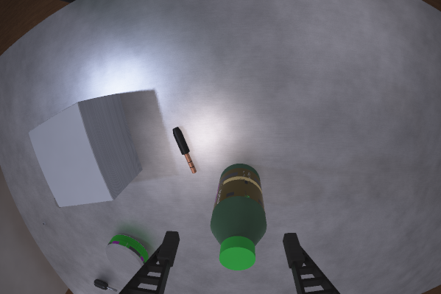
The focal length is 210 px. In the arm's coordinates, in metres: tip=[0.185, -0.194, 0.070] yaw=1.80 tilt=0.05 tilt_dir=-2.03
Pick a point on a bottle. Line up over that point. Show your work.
Bottle: at (238, 216)
Spot straight below the gripper: (237, 155)
Offset right in the picture ≈ 0.005 m
Offset up in the picture ≈ -0.017 m
Picture right, in the arm's axes = (cos(yaw), sin(yaw)) = (cos(1.80), sin(1.80)) = (-0.227, 0.974)
Picture up, in the arm's axes = (-sin(yaw), cos(yaw)) = (-0.974, -0.227)
Move = offset right × picture right + offset up × picture up = 0.005 × (-0.227, 0.974) + (-0.017) × (-0.974, -0.227) = (0.015, 0.009) m
Goal = tip + move = (0.185, -0.194) + (0.015, 0.009) = (0.200, -0.185) m
Distance to move = √(0.015² + 0.009²) = 0.017 m
Lined up already (within 0.02 m)? 0.017 < 0.02, so yes
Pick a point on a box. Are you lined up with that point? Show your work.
Box: at (87, 152)
Spot straight below the gripper: (237, 155)
Offset right in the picture ≈ -0.157 m
Offset up in the picture ≈ 0.034 m
Picture right, in the arm's axes = (cos(yaw), sin(yaw)) = (cos(1.80), sin(1.80)) = (-0.227, 0.974)
Picture up, in the arm's axes = (-sin(yaw), cos(yaw)) = (-0.974, -0.227)
Move = offset right × picture right + offset up × picture up = -0.157 × (-0.227, 0.974) + 0.034 × (-0.974, -0.227) = (0.003, -0.161) m
Goal = tip + move = (0.185, -0.194) + (0.003, -0.161) = (0.188, -0.355) m
Distance to move = √(0.003² + (-0.161)²) = 0.161 m
Lined up (within 0.02 m)? 0.161 ≥ 0.02, so no
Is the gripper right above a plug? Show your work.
Plug: at (183, 147)
Spot straight below the gripper: (237, 155)
Offset right in the picture ≈ -0.067 m
Offset up in the picture ≈ 0.013 m
Picture right, in the arm's axes = (cos(yaw), sin(yaw)) = (cos(1.80), sin(1.80)) = (-0.227, 0.974)
Picture up, in the arm's axes = (-sin(yaw), cos(yaw)) = (-0.974, -0.227)
Move = offset right × picture right + offset up × picture up = -0.067 × (-0.227, 0.974) + 0.013 × (-0.974, -0.227) = (0.003, -0.068) m
Goal = tip + move = (0.185, -0.194) + (0.003, -0.068) = (0.188, -0.262) m
Distance to move = √(0.003² + (-0.068)²) = 0.068 m
Lined up (within 0.02 m)? 0.068 ≥ 0.02, so no
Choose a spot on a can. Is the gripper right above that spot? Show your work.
Can: at (126, 253)
Spot straight below the gripper: (237, 155)
Offset right in the picture ≈ -0.192 m
Offset up in the picture ≈ -0.175 m
Picture right, in the arm's axes = (cos(yaw), sin(yaw)) = (cos(1.80), sin(1.80)) = (-0.227, 0.974)
Picture up, in the arm's axes = (-sin(yaw), cos(yaw)) = (-0.974, -0.227)
Move = offset right × picture right + offset up × picture up = -0.192 × (-0.227, 0.974) + (-0.175) × (-0.974, -0.227) = (0.214, -0.147) m
Goal = tip + move = (0.185, -0.194) + (0.214, -0.147) = (0.399, -0.341) m
Distance to move = √(0.214² + (-0.147)²) = 0.260 m
Lined up (within 0.02 m)? 0.260 ≥ 0.02, so no
